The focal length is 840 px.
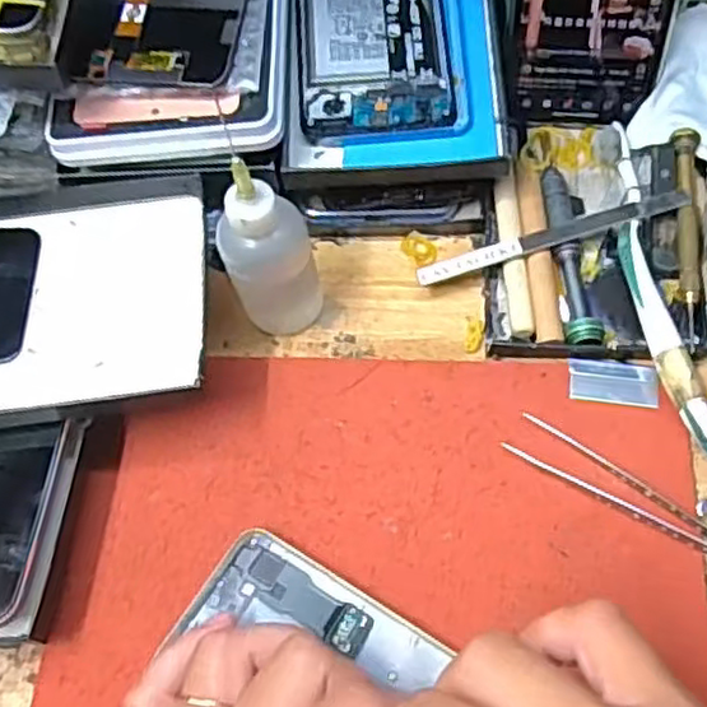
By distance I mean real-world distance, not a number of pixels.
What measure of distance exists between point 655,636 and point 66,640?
0.733 feet

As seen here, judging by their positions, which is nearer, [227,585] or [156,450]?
[227,585]

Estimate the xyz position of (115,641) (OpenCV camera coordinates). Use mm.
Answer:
(-90, 110, 330)

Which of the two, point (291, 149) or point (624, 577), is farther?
point (291, 149)

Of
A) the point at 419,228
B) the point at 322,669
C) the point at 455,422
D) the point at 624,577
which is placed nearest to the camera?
the point at 322,669

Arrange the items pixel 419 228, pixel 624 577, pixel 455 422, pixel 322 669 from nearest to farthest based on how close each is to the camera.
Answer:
pixel 322 669
pixel 624 577
pixel 455 422
pixel 419 228

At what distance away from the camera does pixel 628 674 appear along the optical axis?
0.216 m

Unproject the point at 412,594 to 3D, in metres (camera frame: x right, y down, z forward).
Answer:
(0.023, 0.093, 0.326)

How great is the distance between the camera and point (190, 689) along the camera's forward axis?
280 millimetres

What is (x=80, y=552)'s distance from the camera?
1.138ft

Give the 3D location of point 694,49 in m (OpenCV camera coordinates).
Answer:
(0.172, -0.154, 0.407)

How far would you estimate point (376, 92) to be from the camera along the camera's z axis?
38.2 cm

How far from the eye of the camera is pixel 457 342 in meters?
0.377

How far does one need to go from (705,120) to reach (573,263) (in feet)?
0.325

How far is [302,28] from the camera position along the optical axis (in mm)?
394

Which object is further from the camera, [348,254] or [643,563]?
[348,254]

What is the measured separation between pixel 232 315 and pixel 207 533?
0.102 meters

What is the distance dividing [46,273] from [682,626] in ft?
0.970

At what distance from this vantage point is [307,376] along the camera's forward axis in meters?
0.373

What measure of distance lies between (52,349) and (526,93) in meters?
0.249

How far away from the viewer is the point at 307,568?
0.330 metres

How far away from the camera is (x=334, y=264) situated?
40.4 centimetres

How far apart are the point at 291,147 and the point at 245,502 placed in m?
0.162
